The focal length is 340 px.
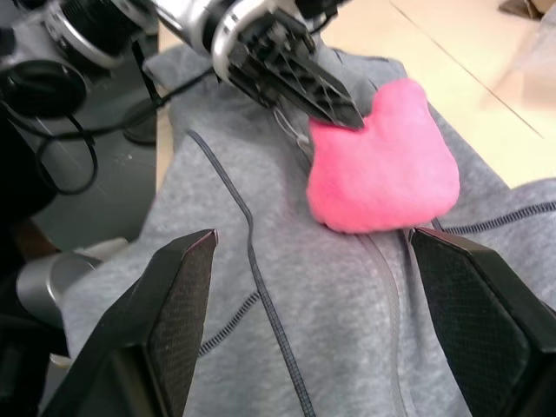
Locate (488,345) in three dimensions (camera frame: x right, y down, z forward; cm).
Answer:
(4.2, 2.6, 6.5)

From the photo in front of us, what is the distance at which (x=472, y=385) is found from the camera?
7.0cm

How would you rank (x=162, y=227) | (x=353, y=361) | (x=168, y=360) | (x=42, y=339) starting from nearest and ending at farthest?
(x=168, y=360)
(x=353, y=361)
(x=162, y=227)
(x=42, y=339)

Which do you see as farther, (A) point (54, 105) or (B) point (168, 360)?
(A) point (54, 105)

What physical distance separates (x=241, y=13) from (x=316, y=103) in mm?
74

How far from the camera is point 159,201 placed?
265 millimetres

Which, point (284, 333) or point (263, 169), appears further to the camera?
point (263, 169)

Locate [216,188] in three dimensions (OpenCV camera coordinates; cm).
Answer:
(-4.5, -1.6, 27.2)

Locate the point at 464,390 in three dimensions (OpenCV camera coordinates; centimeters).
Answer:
(4.1, 3.9, 7.3)

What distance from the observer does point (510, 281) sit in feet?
0.221

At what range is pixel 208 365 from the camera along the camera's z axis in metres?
0.198

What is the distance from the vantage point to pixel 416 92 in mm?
207

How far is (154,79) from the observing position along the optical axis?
0.408 metres

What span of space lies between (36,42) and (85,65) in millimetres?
37

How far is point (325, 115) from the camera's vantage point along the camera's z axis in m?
0.213

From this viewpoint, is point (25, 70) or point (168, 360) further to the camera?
point (25, 70)

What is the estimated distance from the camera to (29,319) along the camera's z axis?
0.352m

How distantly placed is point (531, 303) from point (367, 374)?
0.473 ft

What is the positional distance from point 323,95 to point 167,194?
14.0 cm

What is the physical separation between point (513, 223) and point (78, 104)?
0.362 meters

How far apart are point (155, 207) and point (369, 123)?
16.7cm

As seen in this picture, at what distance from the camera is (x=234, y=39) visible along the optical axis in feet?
0.712

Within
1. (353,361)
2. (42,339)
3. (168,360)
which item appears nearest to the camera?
(168,360)
